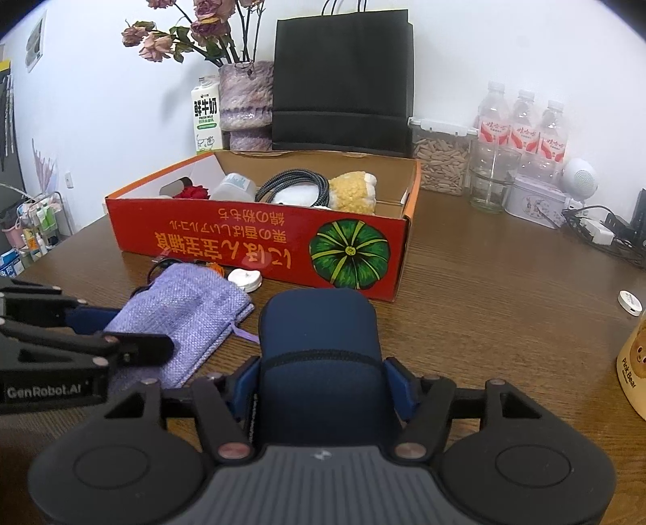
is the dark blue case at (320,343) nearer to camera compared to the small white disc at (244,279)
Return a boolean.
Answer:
True
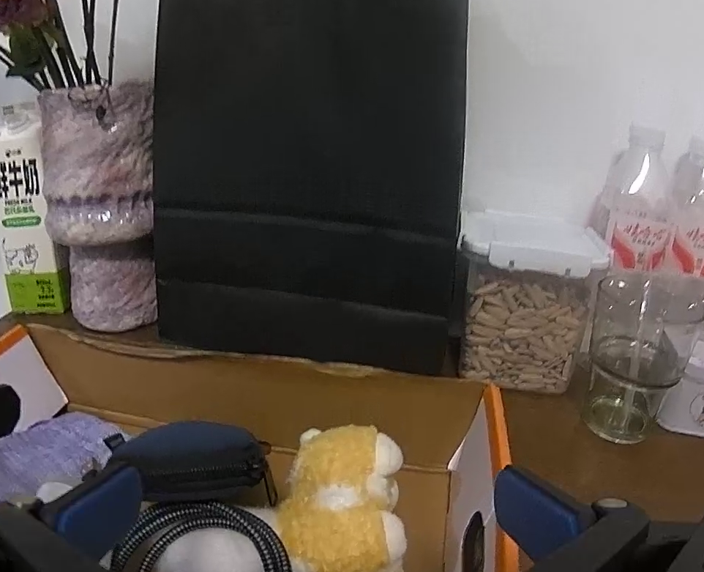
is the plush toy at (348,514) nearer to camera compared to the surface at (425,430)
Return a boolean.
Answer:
True
